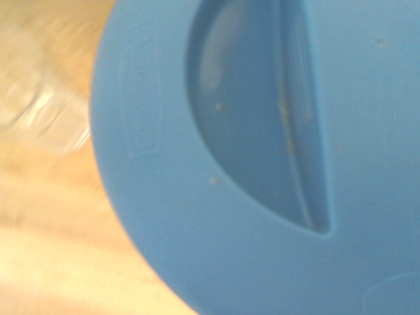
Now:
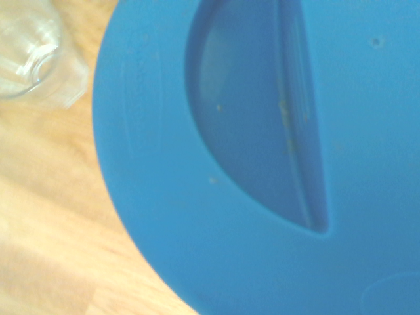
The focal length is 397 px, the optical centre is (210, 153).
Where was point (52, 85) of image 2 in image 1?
[61, 127]
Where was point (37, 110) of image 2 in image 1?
[52, 156]
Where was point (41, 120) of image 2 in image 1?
[57, 165]
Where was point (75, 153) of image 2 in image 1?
[96, 188]
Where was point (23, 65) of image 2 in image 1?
[30, 116]
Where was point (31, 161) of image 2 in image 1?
[55, 207]
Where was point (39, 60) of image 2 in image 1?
[44, 108]
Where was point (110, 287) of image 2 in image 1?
out of view
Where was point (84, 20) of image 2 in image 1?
[80, 61]
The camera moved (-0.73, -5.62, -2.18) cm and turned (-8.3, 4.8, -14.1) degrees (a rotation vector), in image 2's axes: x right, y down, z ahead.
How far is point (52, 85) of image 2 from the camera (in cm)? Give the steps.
In image 1: (61, 127)
Lens distortion: small
With the camera's turn undone = (61, 127) rotated by (8.3, -4.8, 14.1) degrees = (36, 24)
Shift in y = 24 - 85 = -61 px
Pixels from centre = 24 - 153 = -129 px
Depth = (focal length * move down - pixels from centre * move ahead) / shift = (397 * (-5.62) - (-129) * (-2.18)) / (-61) = (-2231.14 - 281.22) / (-61) = -2512.36 / (-61) = 41.2 cm
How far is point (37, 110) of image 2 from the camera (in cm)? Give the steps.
In image 1: (52, 156)
Lens distortion: small
With the camera's turn undone = (52, 156) rotated by (8.3, -4.8, 14.1) degrees = (21, 52)
Shift in y = 52 - 110 = -58 px
Pixels from centre = 52 - 153 = -101 px
Depth = (focal length * move down - pixels from centre * move ahead) / shift = (397 * (-5.62) - (-101) * (-2.18)) / (-58) = (-2231.14 - 220.18) / (-58) = -2451.32 / (-58) = 42.3 cm
